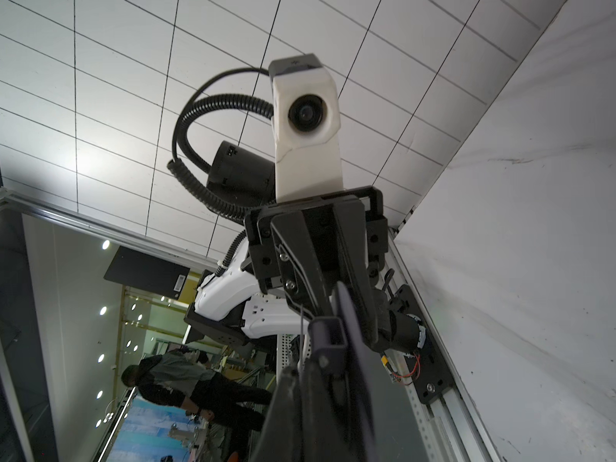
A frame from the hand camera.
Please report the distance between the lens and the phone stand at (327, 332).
3.7 inches
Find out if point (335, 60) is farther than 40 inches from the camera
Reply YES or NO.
NO
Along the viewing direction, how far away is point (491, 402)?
13.4 inches
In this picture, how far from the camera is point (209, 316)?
17.2 inches
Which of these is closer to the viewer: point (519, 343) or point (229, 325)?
point (519, 343)
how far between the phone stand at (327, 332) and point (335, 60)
22.1 inches
